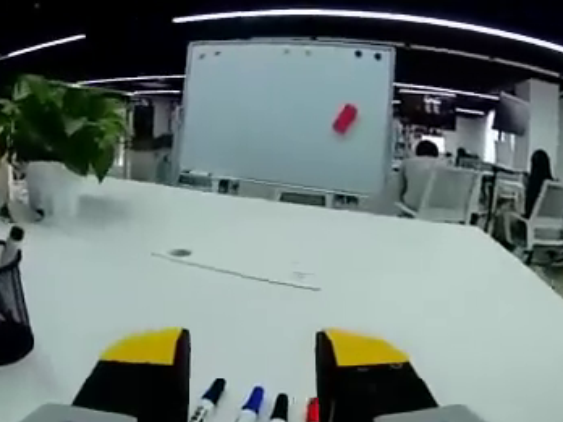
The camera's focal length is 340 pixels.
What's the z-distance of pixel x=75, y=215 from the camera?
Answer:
Approximately 28.7 in
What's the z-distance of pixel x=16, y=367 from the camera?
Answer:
Approximately 8.7 in
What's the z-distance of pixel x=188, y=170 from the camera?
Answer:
Approximately 60.0 in
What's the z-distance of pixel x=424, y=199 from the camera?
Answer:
Approximately 92.5 in
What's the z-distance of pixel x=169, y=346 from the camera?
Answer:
Approximately 3.6 in
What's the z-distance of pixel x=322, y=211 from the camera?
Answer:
Approximately 42.1 in
